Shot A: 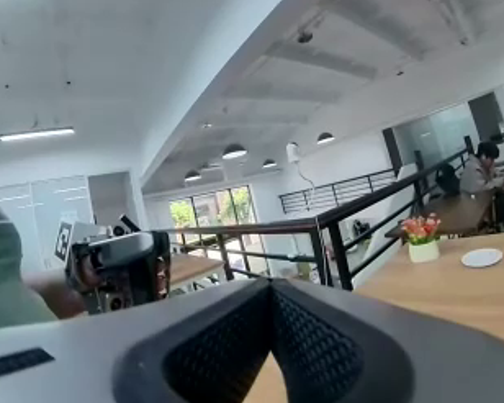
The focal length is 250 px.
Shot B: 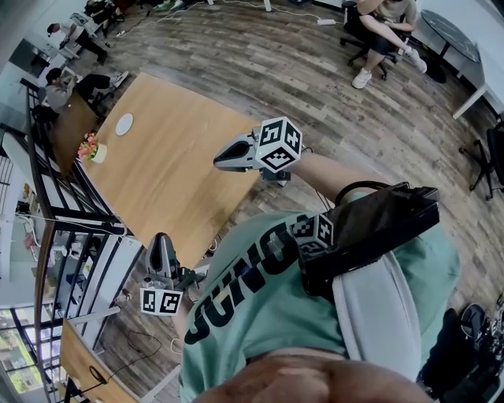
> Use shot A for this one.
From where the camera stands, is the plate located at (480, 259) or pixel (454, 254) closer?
The plate located at (480, 259).
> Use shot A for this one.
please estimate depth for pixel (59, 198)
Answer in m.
4.32 m.
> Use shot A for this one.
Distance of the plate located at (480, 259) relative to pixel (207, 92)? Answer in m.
2.14 m.
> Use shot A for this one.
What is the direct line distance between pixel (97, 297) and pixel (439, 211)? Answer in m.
2.07 m.
